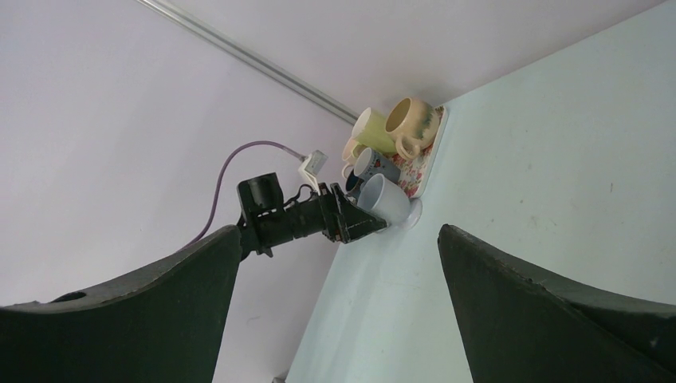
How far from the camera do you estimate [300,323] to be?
920 millimetres

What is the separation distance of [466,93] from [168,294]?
2.277 feet

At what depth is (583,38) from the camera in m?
0.479

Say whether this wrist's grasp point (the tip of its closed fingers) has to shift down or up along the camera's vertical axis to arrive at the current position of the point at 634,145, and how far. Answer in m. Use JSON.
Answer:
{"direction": "up", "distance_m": 0.065}

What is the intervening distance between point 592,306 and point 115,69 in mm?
973

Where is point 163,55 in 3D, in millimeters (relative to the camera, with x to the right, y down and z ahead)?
(-432, -334, 827)

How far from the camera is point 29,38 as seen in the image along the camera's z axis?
731 mm

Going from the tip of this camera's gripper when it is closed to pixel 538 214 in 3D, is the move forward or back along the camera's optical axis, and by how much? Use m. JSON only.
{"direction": "forward", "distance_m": 0.261}

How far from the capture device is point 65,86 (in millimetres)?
750

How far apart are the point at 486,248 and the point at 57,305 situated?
0.366 feet

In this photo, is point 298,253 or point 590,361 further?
point 298,253

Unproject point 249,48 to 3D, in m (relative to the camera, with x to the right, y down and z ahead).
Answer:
(-0.235, -0.370, 0.875)

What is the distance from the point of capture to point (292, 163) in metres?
0.938

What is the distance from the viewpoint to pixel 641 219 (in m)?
0.312

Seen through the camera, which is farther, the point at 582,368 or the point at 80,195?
the point at 80,195

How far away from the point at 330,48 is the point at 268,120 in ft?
0.893

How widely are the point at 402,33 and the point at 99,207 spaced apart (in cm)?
74.1

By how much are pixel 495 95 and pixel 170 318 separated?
2.055ft

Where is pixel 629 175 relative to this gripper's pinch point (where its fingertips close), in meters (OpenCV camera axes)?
(0.289, -0.035, 0.189)

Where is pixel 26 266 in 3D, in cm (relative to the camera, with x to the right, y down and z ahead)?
(-65.3, 15.2, 70.6)

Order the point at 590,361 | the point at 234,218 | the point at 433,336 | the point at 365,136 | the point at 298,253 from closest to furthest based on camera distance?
the point at 590,361 → the point at 433,336 → the point at 365,136 → the point at 234,218 → the point at 298,253

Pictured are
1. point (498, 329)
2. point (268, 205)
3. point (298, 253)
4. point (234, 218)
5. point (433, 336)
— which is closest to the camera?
point (498, 329)

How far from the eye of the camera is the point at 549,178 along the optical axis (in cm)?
41.9

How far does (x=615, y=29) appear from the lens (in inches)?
17.10

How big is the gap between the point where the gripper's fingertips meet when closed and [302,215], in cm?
42.6

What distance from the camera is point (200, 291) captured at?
10.7 cm
